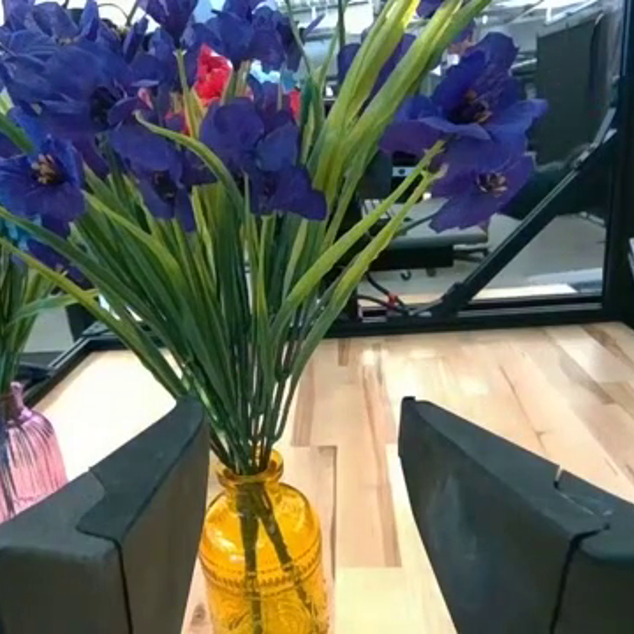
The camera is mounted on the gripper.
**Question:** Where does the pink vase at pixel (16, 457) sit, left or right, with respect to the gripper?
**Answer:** left

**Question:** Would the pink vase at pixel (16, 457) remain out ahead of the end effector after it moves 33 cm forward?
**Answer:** no

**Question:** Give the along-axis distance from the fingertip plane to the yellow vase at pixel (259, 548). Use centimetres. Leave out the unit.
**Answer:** 11.0

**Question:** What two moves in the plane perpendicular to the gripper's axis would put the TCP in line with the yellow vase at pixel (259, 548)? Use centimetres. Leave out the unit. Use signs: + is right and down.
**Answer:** -0.8, 12.8

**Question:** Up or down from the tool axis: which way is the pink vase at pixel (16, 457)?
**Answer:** down

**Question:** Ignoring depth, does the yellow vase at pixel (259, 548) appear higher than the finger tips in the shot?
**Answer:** no

